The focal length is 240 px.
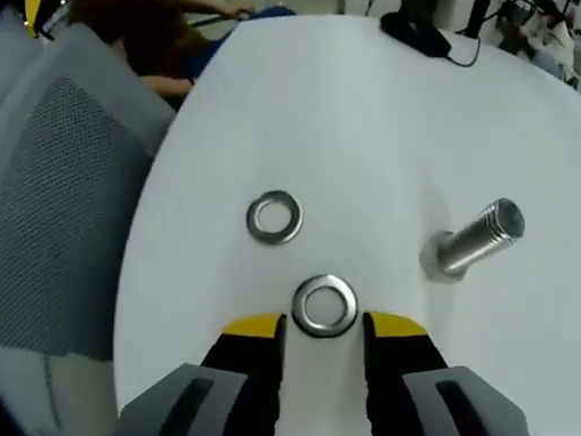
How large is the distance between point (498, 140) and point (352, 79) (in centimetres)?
15.6

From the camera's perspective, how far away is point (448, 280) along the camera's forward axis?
0.117 metres

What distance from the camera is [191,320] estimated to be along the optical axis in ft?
0.436

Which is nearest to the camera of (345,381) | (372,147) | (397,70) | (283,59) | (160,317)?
(345,381)

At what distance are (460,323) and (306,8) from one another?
3138 mm

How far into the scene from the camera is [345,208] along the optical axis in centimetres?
14.9

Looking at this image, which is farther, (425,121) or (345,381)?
(425,121)

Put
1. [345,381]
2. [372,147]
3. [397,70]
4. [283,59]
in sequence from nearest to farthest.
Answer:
[345,381] → [372,147] → [397,70] → [283,59]

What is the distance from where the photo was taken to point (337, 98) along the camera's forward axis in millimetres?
191

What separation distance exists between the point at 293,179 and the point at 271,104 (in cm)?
8.4

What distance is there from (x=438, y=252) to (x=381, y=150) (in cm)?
8.6

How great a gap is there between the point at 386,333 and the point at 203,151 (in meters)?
0.180

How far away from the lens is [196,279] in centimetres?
14.3

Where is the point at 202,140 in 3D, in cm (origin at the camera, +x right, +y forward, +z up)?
(-7.6, 19.0, 6.4)

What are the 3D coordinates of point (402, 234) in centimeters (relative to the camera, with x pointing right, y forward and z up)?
(6.8, 13.7, -1.1)

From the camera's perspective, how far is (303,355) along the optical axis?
0.118 meters

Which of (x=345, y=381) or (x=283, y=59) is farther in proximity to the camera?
(x=283, y=59)

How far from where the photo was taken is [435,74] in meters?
0.199

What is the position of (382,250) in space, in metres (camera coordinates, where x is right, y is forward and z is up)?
(0.054, 0.135, -0.020)

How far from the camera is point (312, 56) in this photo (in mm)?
226

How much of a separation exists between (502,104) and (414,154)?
0.172 meters

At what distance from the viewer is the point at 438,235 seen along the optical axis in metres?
0.130

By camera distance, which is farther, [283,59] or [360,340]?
[283,59]
